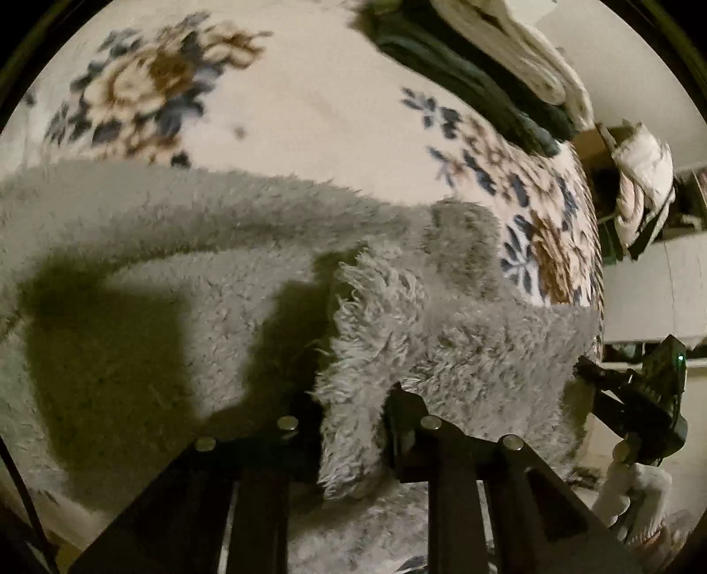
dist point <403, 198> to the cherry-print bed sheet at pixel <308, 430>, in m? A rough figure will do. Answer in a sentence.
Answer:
This photo doesn't show any cherry-print bed sheet.
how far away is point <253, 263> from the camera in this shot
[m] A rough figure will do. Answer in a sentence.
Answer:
The picture puts point <253, 263> at a depth of 0.13 metres.
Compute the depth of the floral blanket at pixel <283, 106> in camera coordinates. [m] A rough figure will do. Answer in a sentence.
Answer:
The depth of the floral blanket at pixel <283, 106> is 0.14 metres.
